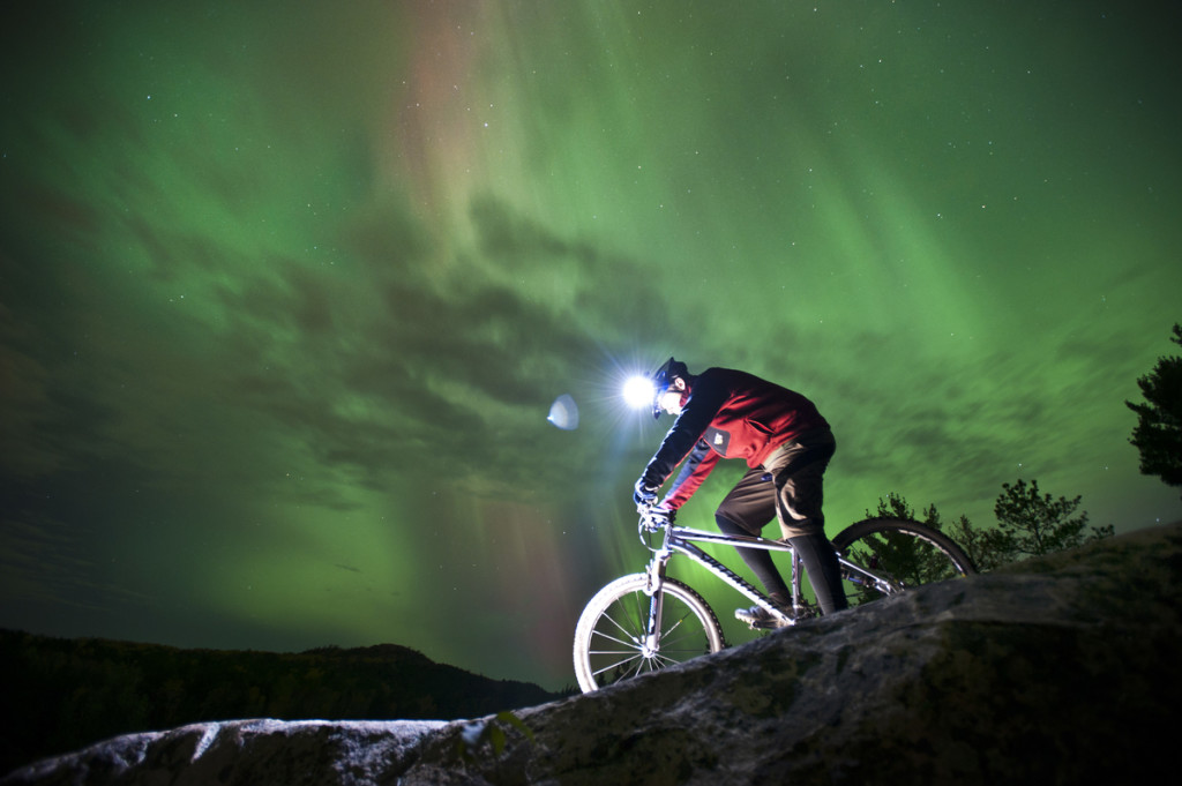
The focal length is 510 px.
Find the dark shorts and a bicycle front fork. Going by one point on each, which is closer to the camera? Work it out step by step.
Dark shorts: pixel (784, 488), depth ≈ 197.7 cm
Bicycle front fork: pixel (655, 601), depth ≈ 229.2 cm
Compare the depths: 197.7 < 229.2
Closer: dark shorts
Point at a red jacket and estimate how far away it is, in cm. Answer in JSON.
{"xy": [728, 428], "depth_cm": 213.4}
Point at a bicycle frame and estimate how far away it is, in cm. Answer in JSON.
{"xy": [731, 577], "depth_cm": 218.4}
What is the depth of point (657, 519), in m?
2.260
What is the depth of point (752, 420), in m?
2.083
